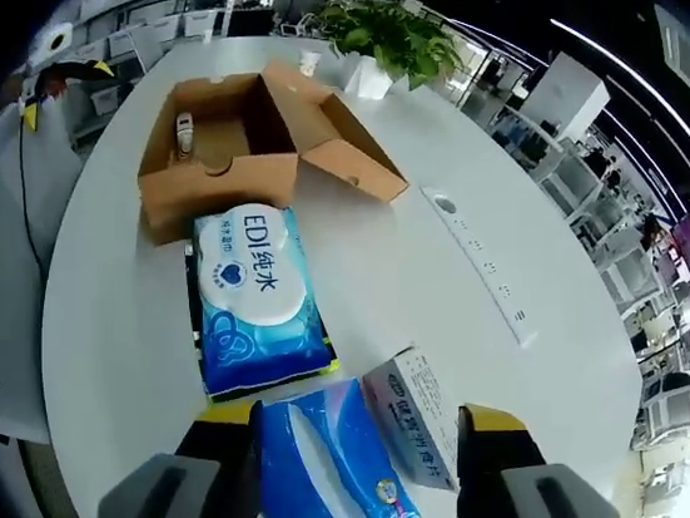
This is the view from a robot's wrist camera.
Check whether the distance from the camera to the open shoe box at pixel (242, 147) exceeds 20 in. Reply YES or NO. NO
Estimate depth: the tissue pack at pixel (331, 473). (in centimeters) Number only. 11.6
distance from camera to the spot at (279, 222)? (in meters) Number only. 0.215
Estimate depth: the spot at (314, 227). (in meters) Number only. 0.304
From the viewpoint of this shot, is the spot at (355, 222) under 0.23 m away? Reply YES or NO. NO
